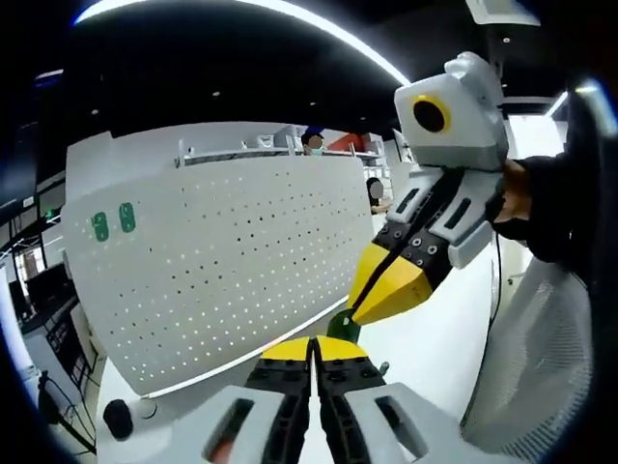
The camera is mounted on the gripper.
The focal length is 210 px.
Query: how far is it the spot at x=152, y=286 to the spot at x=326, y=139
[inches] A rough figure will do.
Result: The 3D distance between the spot at x=152, y=286 and the spot at x=326, y=139 comes to 174 inches.
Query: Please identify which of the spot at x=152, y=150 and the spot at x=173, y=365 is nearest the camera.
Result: Of the spot at x=173, y=365 and the spot at x=152, y=150, the one nearer the lens is the spot at x=173, y=365.
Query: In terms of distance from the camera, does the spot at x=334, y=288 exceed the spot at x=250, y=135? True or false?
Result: False.
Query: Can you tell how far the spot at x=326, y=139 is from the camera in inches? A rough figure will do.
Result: Relative to the camera, the spot at x=326, y=139 sits at a depth of 158 inches.
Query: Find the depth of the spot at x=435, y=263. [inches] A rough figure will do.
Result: The camera is separated from the spot at x=435, y=263 by 4 inches.
